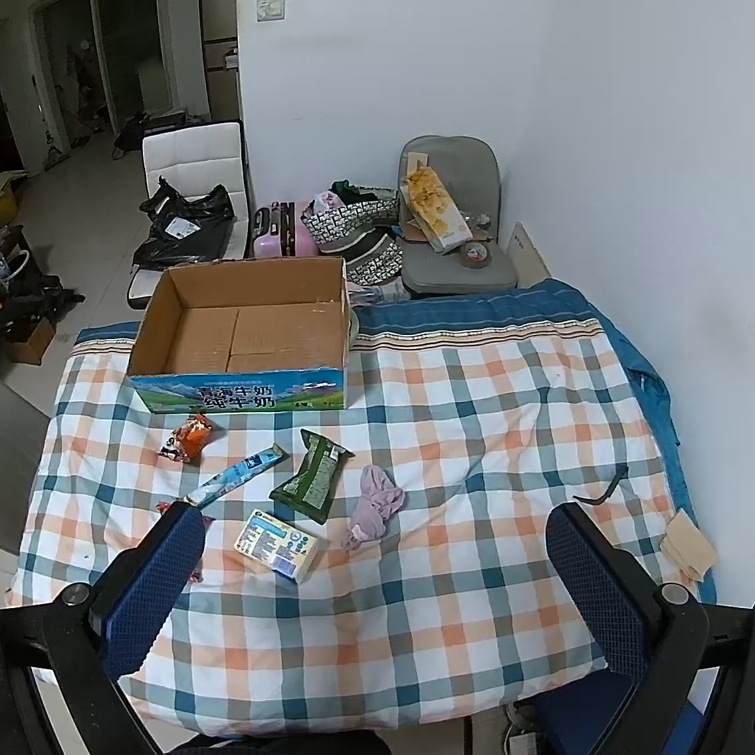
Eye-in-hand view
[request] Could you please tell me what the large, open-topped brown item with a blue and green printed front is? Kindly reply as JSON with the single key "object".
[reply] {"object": "cardboard box"}
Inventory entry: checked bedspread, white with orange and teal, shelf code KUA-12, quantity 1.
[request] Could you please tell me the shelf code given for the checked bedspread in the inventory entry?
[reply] The shelf code for the checked bedspread is KUA-12.
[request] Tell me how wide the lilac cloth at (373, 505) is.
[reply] 5.2 cm
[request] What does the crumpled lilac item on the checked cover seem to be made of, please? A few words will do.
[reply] Soft fabric
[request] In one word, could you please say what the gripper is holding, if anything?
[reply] Nothing
